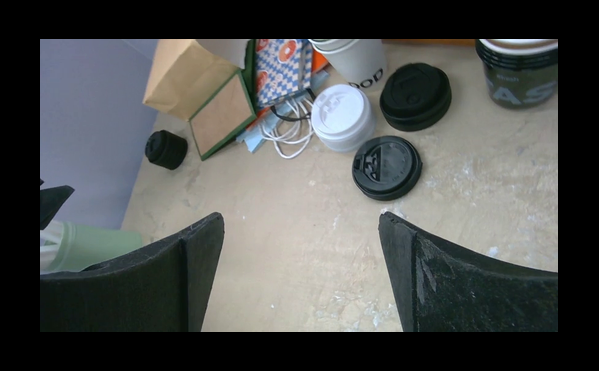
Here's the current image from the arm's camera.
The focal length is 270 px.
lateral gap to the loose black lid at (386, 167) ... Right 110 millimetres.
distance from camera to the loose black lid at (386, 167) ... 347 millimetres.
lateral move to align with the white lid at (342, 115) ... Right 56 millimetres.
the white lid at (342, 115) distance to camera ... 376 millimetres.
